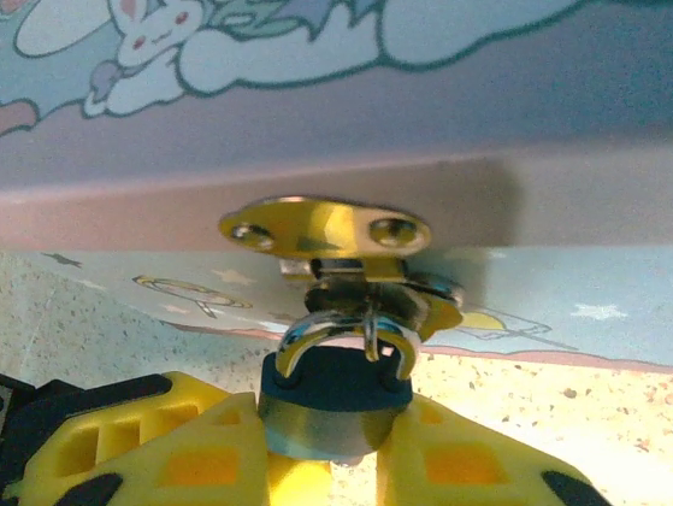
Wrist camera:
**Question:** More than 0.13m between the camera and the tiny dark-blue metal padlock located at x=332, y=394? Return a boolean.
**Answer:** false

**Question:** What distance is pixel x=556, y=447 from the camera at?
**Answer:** I'd estimate 15.8cm.

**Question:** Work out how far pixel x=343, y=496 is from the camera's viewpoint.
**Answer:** 19.5cm or so.

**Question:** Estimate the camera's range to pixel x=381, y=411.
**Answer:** The depth is 7.6cm.

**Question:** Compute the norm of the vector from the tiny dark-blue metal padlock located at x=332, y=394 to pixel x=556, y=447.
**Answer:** They're about 11.8cm apart.

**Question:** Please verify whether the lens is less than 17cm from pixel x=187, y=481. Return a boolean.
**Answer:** true

